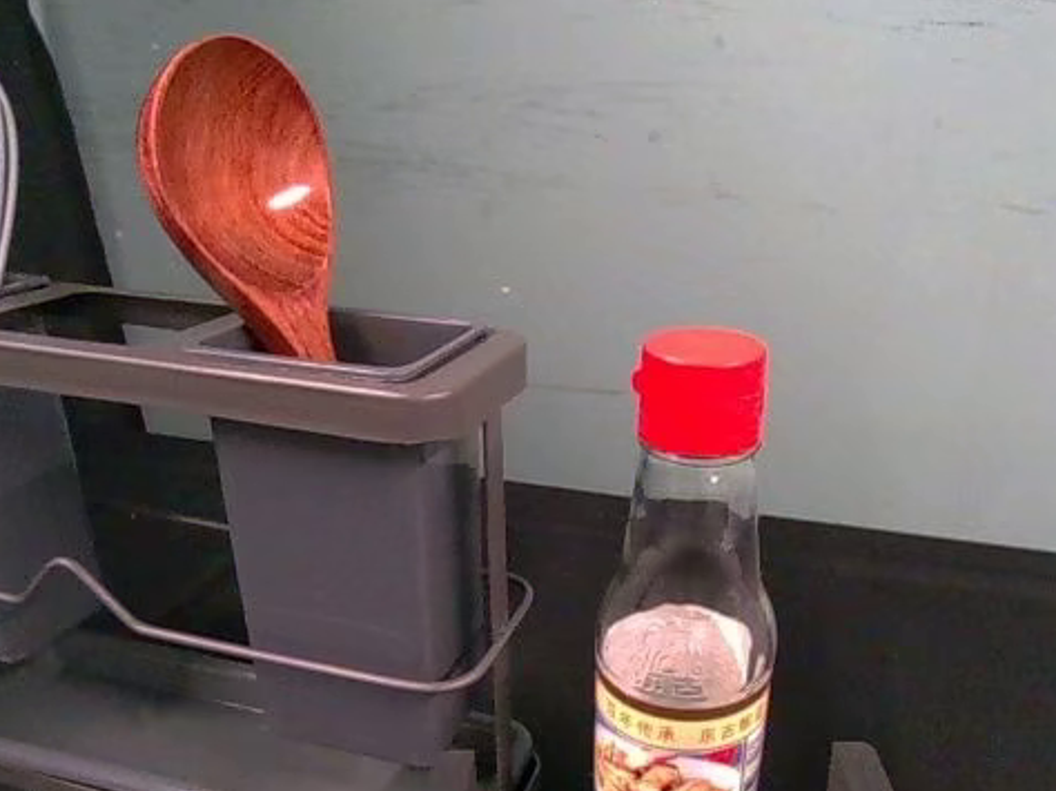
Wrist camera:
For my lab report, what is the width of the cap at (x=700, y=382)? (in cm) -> roughly 2.9 centimetres
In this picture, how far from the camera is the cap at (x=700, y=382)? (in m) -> Looks like 0.190 metres.
